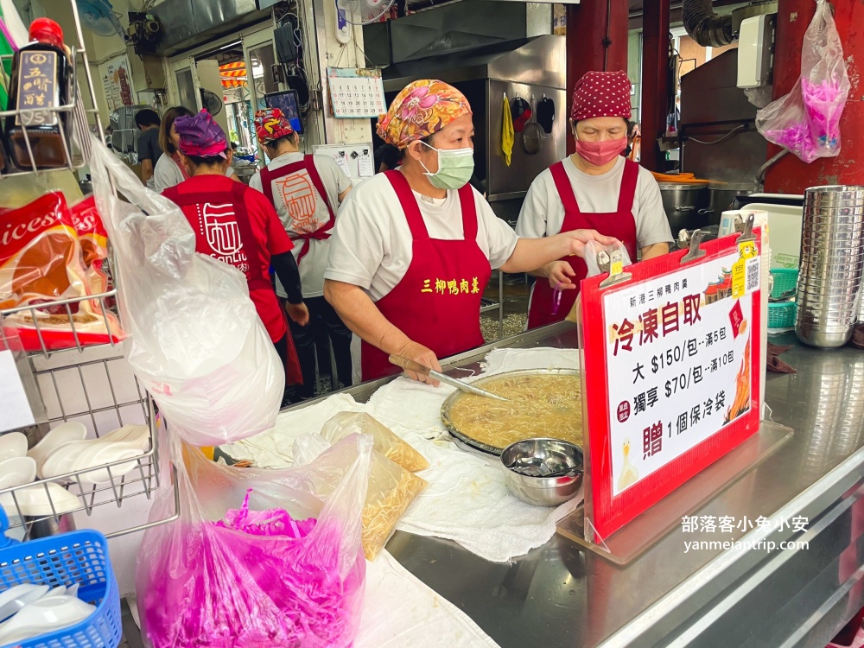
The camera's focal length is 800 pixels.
### What's the actual width across the steel mixing bowl at pixel column 543, row 484? Answer in m. Number only.
0.15

### length the hanging plastic bag at pixel column 186, row 316 please
Answer in m. Number only.
0.52

### Which is at less depth: the steel mixing bowl at pixel column 543, row 484 or the hanging plastic bag at pixel column 186, row 316?
hanging plastic bag

